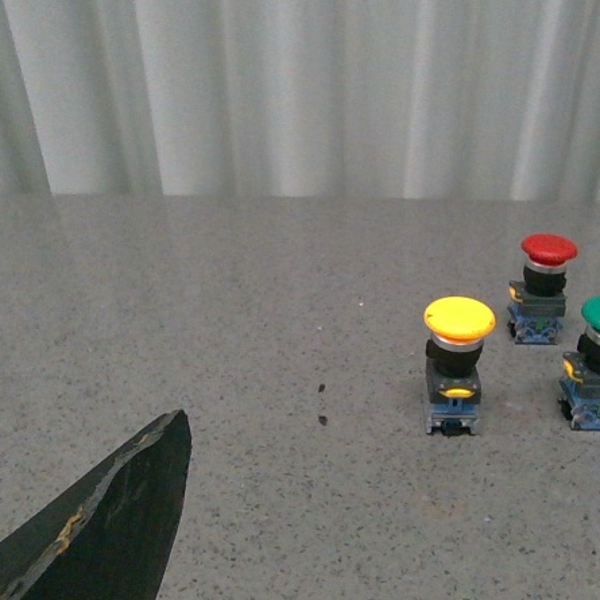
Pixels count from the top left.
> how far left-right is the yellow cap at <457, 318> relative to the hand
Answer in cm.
Close to 4.8 cm right.
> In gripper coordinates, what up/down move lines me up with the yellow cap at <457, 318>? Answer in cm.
Go 8.2 cm down.
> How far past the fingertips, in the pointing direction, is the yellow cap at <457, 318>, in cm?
17.4 cm or so.
